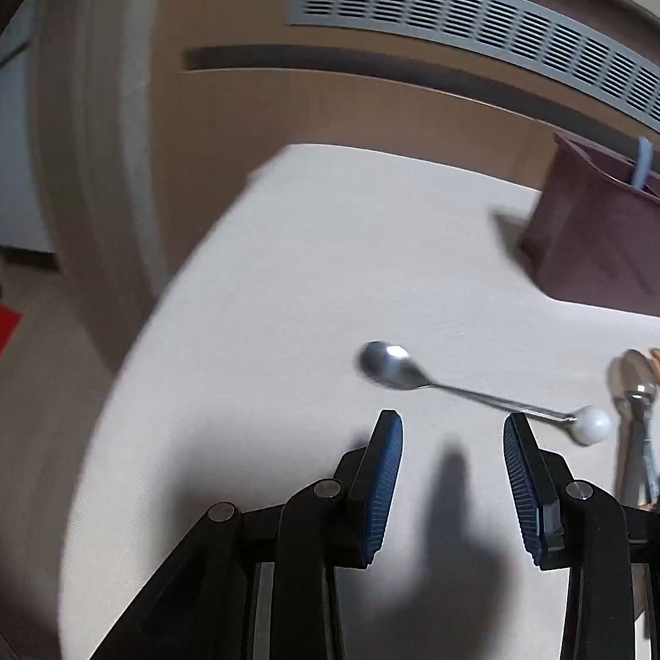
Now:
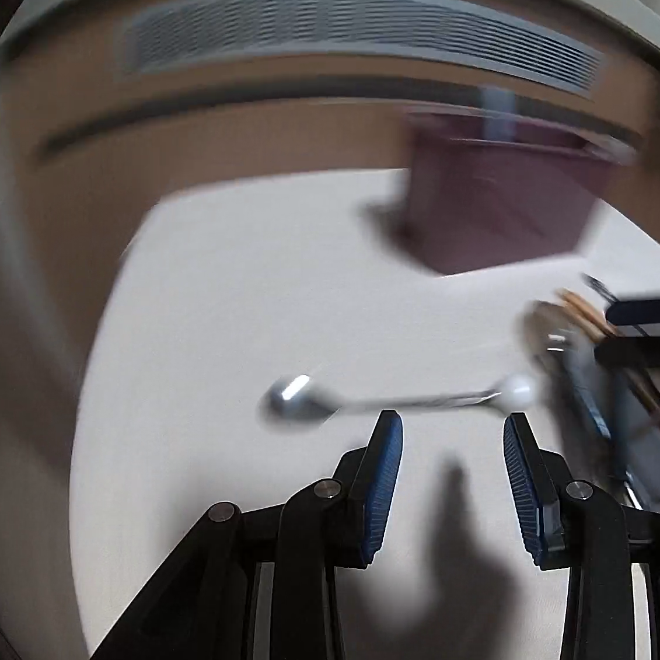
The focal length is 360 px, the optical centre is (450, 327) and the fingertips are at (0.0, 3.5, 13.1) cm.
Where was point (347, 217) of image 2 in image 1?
[476, 217]
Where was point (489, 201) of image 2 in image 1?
[609, 244]
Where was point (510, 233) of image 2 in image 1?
[622, 281]
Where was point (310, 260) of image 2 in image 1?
[431, 244]
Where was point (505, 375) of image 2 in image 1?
[587, 406]
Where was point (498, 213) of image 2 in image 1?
[615, 258]
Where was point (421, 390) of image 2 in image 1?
[507, 394]
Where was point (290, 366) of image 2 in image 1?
[389, 333]
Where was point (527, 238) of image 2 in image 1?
[635, 291]
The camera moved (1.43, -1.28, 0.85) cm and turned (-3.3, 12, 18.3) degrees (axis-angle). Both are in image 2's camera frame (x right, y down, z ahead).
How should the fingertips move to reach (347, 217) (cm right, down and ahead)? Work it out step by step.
Same point in image 1: (476, 217)
Lens distortion: too large to triangulate
Depth ~ 30.6 cm
Right of the camera ~ -9.4 cm
Down from the camera ~ -10.0 cm
Offset = (right, down, depth) - fingertips = (-9.4, -10.0, 30.6) - (0.0, 3.5, 13.1) = (-9.4, -13.5, 17.5) cm
Between the fingers? no
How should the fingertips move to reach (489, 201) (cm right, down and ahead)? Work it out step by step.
Same point in image 1: (609, 244)
Lens distortion: too large to triangulate
Depth ~ 23.6 cm
Right of the camera ~ 2.6 cm
Down from the camera ~ -8.6 cm
Offset = (right, down, depth) - fingertips = (2.6, -8.6, 23.6) - (0.0, 3.5, 13.1) = (2.6, -12.1, 10.5) cm
Between the fingers? no
